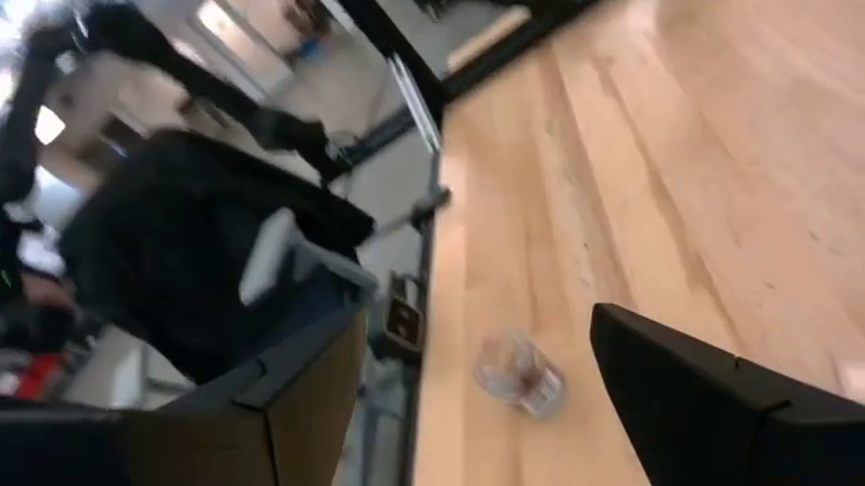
Do I correct left or right to get aligned with the packet at (521, 377)?
A. right
B. left
A.
Along the line the hand is pointing, how far ahead of the fingertips does the packet at (521, 377) lie?
A. 44.7 cm
B. 13.6 cm
C. 24.7 cm
B.
